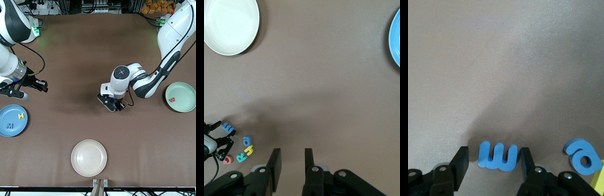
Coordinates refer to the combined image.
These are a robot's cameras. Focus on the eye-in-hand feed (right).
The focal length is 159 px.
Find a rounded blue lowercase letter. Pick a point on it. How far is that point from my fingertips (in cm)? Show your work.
Where the fingertips would meet: at (494, 159), depth ≈ 16.4 cm
Rounded blue lowercase letter: at (583, 157), depth ≈ 14.8 cm
Forward = object depth − fingertip depth = 14.8 − 16.4 = -1.6 cm
Right of the fingertips ≈ 8.4 cm
Down from the fingertips ≈ -0.8 cm
Straight-line distance = √(forward² + right² + down²) = √((-1.6)² + 8.4² + (-0.8)²) = 8.6 cm
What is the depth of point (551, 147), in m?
0.15
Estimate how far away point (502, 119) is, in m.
0.15
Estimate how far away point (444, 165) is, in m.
0.12
